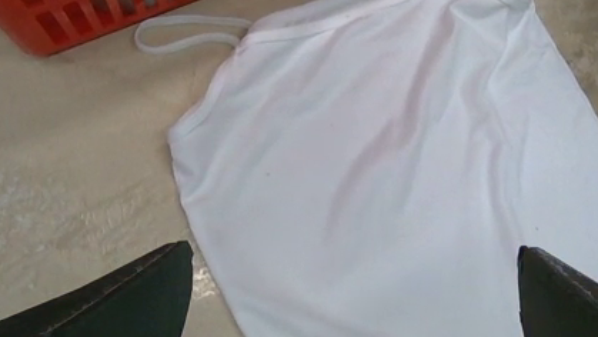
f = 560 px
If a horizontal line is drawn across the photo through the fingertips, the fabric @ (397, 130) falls above it.
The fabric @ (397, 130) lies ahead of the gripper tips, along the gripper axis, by 0.202 m.
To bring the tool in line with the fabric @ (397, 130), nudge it right.
